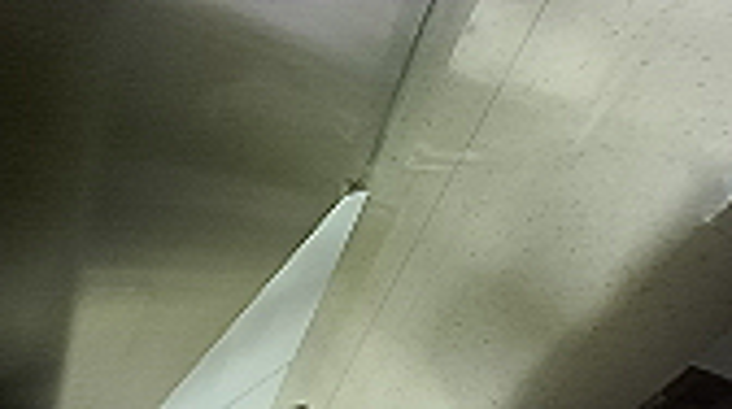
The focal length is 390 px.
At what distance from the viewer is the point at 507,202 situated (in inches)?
29.68

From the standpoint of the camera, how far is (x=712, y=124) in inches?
22.65

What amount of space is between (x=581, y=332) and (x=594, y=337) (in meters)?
0.022

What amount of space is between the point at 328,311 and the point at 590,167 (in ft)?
2.370

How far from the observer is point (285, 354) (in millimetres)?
1065

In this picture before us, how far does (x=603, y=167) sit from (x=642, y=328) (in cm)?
28.1

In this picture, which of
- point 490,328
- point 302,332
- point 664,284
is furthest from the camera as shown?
point 302,332

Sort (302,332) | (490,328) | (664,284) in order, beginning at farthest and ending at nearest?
(302,332)
(490,328)
(664,284)

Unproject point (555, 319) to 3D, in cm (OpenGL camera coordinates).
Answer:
(34.8, -21.2, -71.9)

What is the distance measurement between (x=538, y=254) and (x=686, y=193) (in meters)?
0.240

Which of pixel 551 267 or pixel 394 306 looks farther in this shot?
pixel 394 306

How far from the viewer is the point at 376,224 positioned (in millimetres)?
909

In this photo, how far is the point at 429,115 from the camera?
31.26 inches

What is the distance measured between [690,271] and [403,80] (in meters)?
0.592

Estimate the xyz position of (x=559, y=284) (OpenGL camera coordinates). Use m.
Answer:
(0.352, -0.146, -0.711)

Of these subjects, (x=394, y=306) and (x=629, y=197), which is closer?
(x=629, y=197)

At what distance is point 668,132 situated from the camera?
609 mm

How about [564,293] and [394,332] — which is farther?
[394,332]

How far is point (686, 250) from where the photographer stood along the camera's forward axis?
61.3 centimetres

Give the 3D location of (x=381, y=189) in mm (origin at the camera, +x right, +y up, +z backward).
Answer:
(36, 34, -871)

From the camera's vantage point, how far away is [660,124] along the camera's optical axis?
61.4 cm

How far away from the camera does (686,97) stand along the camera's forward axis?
0.592 metres

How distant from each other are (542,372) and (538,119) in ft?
1.586
